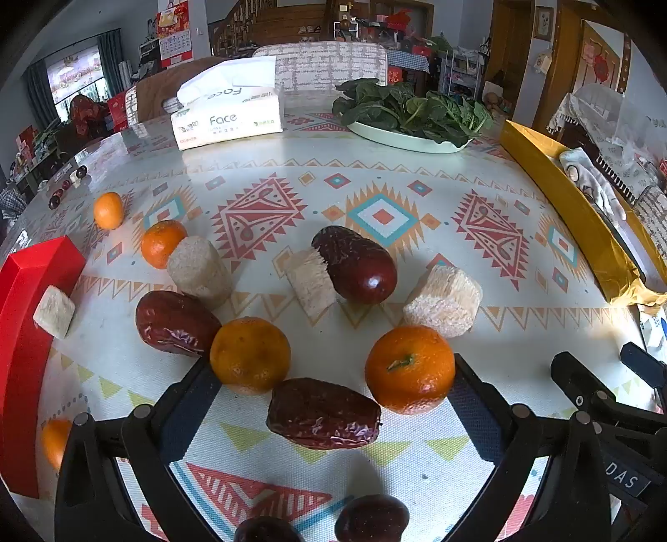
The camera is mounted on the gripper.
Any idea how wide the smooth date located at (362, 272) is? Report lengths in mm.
29mm
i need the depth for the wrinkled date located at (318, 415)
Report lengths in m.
0.080m
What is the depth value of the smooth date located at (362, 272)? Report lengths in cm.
11.3cm
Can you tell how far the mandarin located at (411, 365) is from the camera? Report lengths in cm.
8.6cm
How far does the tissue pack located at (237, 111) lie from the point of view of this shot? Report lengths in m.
0.237m
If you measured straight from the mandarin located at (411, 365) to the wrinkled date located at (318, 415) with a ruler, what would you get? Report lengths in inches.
1.5in
